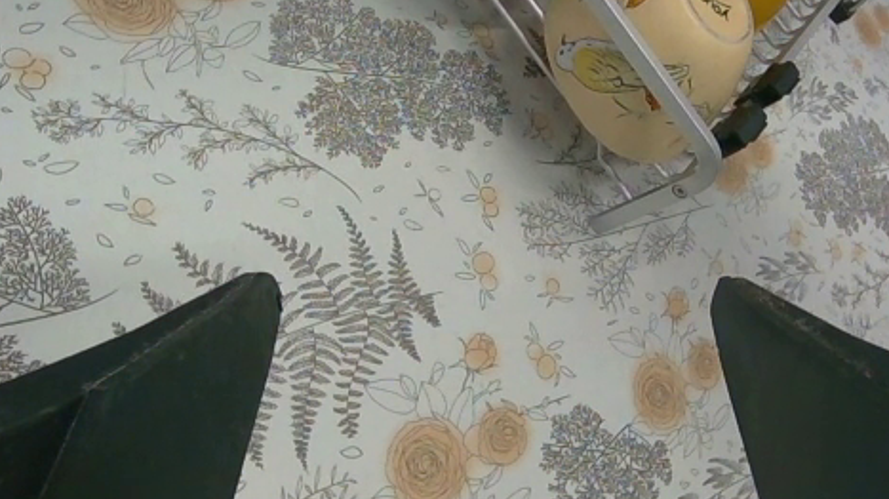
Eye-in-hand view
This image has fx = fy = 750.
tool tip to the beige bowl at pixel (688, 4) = 23.6 cm.
